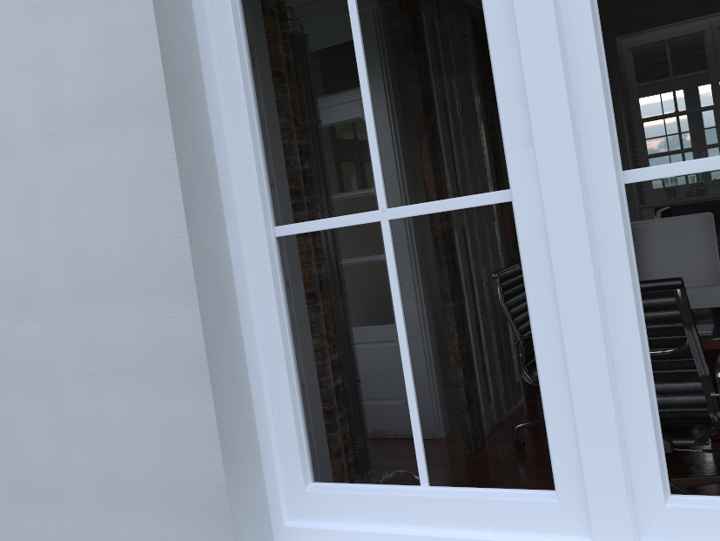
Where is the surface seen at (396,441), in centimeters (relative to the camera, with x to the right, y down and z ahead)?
(23, 108, 497)

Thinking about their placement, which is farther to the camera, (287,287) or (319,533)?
(287,287)

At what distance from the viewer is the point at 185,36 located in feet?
5.35

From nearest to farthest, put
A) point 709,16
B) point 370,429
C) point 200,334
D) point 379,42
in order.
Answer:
point 200,334 < point 379,42 < point 370,429 < point 709,16

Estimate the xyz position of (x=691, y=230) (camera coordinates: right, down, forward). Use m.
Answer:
(1.48, -0.18, 3.44)

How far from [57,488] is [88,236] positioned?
756 mm

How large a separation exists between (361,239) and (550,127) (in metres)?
3.66

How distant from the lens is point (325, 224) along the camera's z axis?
63.6 inches

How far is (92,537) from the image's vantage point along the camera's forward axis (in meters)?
2.21

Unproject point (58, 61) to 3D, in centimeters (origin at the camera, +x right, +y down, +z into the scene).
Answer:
(-82, -57, 207)

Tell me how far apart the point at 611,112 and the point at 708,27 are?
6.03m

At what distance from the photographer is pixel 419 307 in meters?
4.83

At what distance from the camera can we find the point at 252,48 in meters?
3.14

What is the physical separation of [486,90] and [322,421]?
10.2 ft

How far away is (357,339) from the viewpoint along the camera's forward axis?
200 inches

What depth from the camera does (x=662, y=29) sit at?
668cm

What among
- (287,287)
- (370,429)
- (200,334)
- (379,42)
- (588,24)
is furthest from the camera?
(370,429)

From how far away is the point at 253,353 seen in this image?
1698 mm

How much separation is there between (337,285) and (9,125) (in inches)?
64.2

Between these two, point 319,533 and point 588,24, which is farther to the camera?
point 319,533

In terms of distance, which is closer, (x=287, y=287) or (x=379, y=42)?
(x=287, y=287)

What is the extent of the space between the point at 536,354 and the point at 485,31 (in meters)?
4.56

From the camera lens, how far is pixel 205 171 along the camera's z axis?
1.65m
